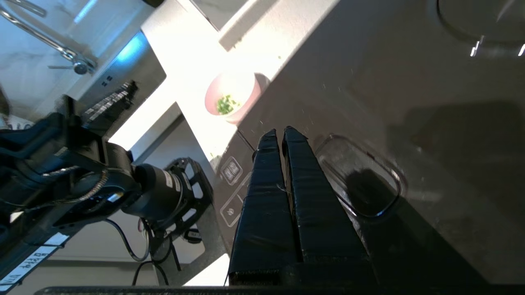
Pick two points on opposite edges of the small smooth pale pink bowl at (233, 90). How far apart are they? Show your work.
Actual size: about 10.9 cm
Edge pixels: (217, 116), (246, 72)
Size in pixels = sqrt((246 - 217)^2 + (116 - 72)^2) = 53 px
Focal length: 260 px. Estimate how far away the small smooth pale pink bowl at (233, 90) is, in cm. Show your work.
Depth = focal length * actual size / size in pixels = 260 * 10.9 / 53 = 53.5 cm
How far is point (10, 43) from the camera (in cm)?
91.2
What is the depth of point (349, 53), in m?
0.19
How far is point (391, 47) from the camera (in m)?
0.17
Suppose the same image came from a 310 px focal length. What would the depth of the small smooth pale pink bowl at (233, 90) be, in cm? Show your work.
Depth = focal length * actual size / size in pixels = 310 * 10.9 / 53 = 63.8 cm
